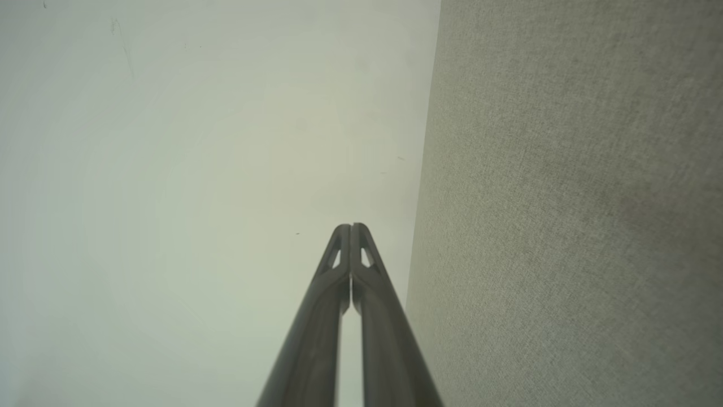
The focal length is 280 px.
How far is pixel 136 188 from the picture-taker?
38.0cm

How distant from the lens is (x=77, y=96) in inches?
14.36

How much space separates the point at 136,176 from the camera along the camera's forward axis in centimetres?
37.9
